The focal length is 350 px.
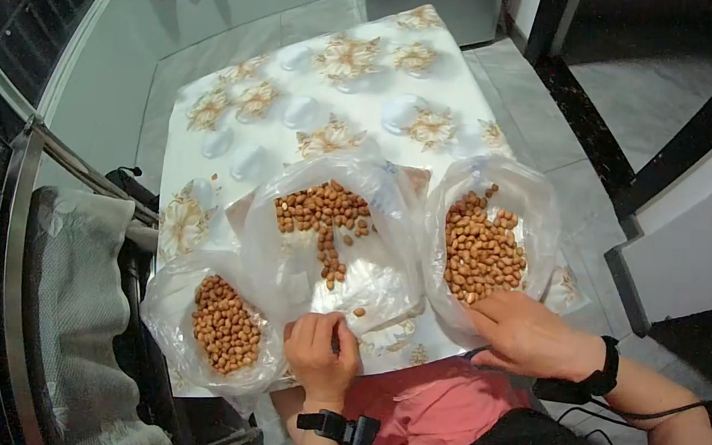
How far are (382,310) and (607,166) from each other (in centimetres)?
103.3

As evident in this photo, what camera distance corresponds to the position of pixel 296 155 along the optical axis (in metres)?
0.54

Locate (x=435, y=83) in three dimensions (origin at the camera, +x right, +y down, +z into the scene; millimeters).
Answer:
(131, -238, 545)

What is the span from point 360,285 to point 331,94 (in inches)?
13.02

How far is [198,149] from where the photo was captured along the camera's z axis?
59.6 centimetres

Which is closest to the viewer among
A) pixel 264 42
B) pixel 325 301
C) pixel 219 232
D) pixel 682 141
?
pixel 325 301

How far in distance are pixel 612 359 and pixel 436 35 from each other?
2.033ft

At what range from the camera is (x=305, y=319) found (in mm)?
399

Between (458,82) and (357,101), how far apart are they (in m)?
0.18

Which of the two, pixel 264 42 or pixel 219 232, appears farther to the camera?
pixel 264 42

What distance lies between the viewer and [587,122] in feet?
3.42

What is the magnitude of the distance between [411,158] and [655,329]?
0.88 meters

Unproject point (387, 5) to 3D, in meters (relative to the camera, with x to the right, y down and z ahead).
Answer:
(0.076, -0.773, 1.062)

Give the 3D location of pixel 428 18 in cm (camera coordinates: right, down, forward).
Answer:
(13.2, -41.9, 61.0)

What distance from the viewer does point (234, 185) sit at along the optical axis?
0.55 metres

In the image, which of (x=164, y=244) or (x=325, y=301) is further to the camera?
(x=164, y=244)

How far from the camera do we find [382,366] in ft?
1.36

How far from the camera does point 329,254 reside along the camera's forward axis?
0.47m

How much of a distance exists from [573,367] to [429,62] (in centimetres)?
53.8

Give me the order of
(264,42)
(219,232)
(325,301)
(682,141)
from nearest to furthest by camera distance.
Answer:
(325,301) < (219,232) < (682,141) < (264,42)

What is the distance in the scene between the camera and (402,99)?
546 millimetres

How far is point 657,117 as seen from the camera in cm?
95.2
